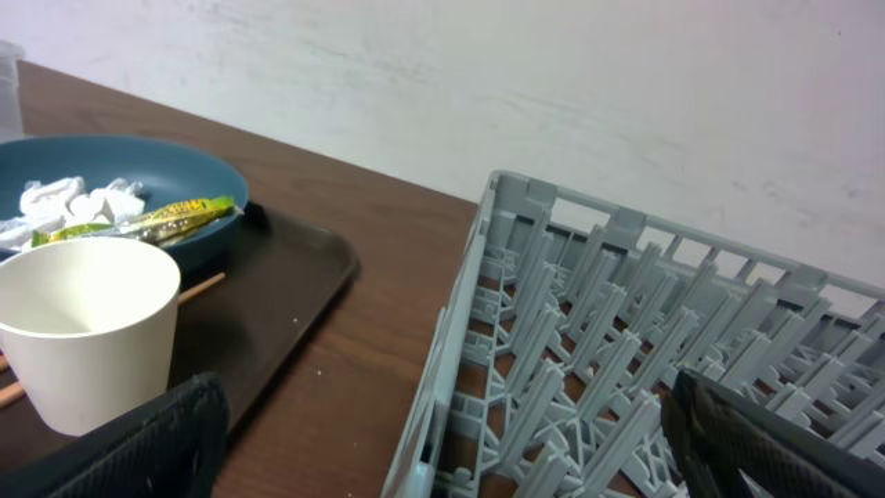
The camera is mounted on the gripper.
Give the straight-line distance between the cup @ x=87, y=288 and the tool tip.
(a) 235 millimetres (b) 119 millimetres
=> a
quick check: the blue bowl @ x=183, y=174 left or right of the tool tip
(a) left (b) right
=> a
Advance the TCP 160 millimetres along its approach direction: would it remain short of the blue bowl @ x=183, y=174?
(a) Yes (b) No
=> a
